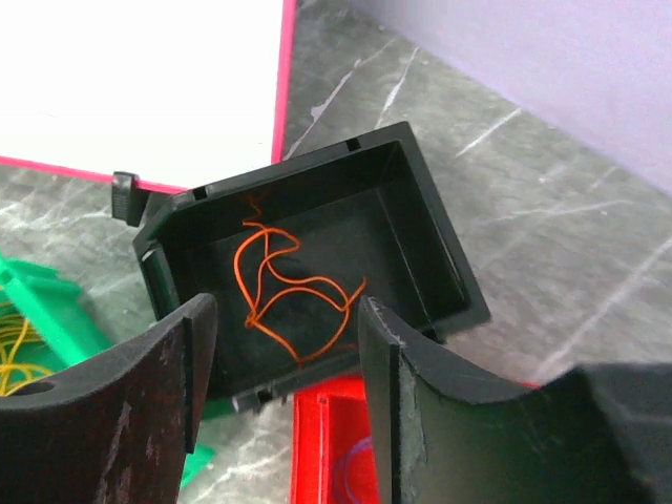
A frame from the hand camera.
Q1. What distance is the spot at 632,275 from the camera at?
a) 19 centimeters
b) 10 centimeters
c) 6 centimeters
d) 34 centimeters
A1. d

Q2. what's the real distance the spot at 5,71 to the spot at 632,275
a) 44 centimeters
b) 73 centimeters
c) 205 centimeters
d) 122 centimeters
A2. a

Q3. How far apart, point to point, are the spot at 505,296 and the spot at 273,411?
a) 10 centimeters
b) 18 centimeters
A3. b

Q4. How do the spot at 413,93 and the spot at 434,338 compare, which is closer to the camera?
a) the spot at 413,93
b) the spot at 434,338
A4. b

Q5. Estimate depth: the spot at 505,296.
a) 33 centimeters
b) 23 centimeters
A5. a

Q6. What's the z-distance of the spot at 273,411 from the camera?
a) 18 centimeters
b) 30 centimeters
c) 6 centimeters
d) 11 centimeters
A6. b

